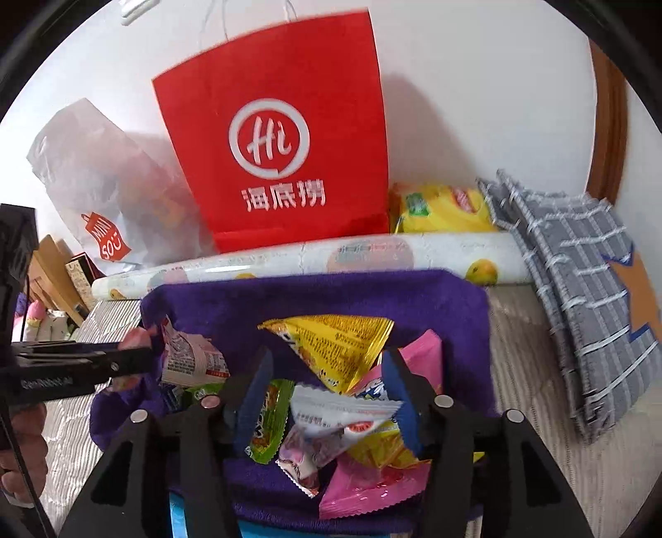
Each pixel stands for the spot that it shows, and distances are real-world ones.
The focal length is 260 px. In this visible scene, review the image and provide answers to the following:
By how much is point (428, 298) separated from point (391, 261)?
0.159 feet

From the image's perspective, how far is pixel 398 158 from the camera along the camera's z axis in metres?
0.330

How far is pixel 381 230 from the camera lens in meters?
0.273

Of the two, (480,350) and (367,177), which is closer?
(480,350)

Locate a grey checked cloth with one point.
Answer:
(579,265)

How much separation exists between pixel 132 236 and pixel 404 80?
16.57 inches

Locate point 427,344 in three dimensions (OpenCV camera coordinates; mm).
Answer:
(65, 36, 152)

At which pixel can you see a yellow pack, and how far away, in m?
(443,207), 0.278 m

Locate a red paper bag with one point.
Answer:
(281, 133)

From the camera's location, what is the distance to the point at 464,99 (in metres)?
0.247

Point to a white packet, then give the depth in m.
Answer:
[344, 414], 0.083 m

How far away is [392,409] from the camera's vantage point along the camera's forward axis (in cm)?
8.2

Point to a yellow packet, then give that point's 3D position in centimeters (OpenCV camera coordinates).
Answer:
(335, 348), at (0.6, 4.1, 17.2)

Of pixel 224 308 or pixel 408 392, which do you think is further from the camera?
pixel 224 308

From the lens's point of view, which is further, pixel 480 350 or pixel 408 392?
pixel 480 350

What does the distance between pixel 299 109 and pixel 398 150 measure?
0.626ft

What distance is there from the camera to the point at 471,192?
0.299 metres

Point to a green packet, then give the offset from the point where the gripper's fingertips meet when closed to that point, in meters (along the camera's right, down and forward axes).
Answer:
[269, 422], offset (-0.043, 0.062, 0.036)

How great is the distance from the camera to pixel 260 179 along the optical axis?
245mm

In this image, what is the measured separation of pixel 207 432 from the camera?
6.0 centimetres

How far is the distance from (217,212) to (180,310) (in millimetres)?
126

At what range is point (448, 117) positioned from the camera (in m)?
0.273

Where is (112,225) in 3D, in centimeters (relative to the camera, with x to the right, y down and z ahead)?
(-29.0, -8.5, 24.6)
